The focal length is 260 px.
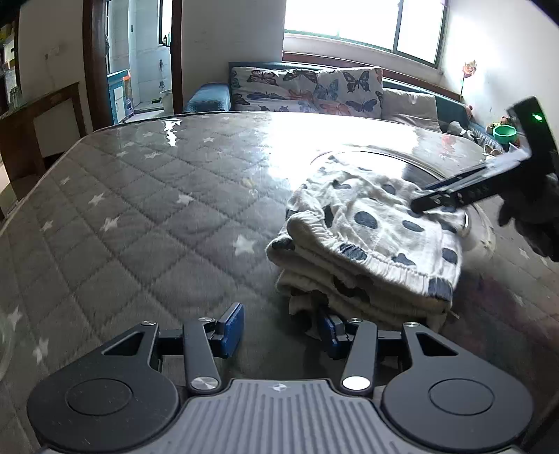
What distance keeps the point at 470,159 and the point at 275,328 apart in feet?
2.201

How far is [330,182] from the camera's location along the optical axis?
0.214m

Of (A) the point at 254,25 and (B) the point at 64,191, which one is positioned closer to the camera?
(B) the point at 64,191

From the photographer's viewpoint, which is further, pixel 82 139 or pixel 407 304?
pixel 82 139

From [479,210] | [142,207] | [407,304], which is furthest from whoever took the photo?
[479,210]

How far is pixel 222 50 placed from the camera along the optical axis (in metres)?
1.527

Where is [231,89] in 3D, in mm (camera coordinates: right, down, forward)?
(-345, -1098, 1567)

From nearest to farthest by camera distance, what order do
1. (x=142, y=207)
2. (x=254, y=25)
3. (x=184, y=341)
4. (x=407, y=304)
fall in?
1. (x=184, y=341)
2. (x=407, y=304)
3. (x=142, y=207)
4. (x=254, y=25)

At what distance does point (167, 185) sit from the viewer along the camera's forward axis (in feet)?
0.990

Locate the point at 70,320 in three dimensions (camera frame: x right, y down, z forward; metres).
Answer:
(-0.170, 0.059, 0.154)

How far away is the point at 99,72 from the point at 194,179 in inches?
91.19

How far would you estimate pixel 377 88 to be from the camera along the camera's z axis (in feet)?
5.457

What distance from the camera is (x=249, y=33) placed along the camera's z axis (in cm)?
147.0

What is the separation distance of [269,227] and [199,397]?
0.206m

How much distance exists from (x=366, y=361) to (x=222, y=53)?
2153 millimetres

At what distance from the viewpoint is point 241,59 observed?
160.3 cm

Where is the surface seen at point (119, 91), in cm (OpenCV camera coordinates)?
(-195.7, -188.6, 229.9)

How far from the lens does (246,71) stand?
4.990 feet

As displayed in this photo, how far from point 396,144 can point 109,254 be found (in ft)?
1.793

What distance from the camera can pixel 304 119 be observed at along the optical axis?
1.757 feet

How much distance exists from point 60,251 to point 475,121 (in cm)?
319.5

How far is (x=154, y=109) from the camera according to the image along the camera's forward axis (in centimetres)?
315.1
